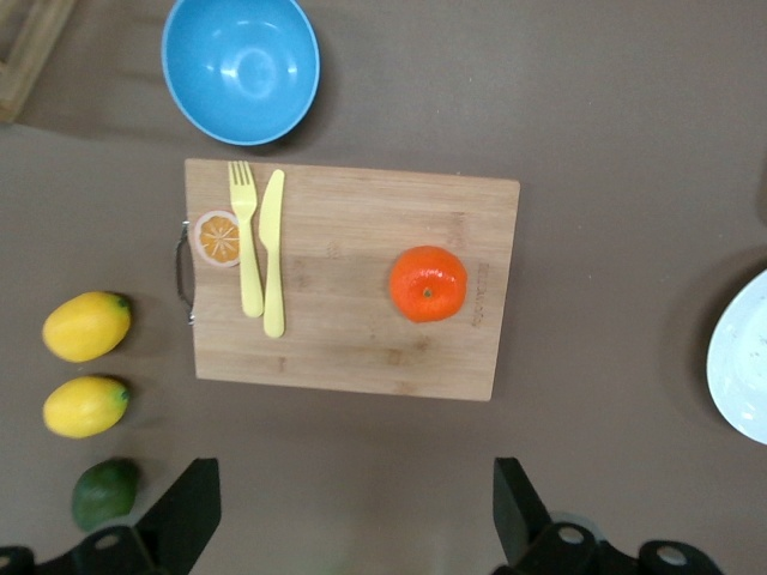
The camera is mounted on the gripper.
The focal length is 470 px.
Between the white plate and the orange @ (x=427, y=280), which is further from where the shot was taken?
the white plate
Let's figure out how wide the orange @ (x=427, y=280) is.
around 7.0 centimetres
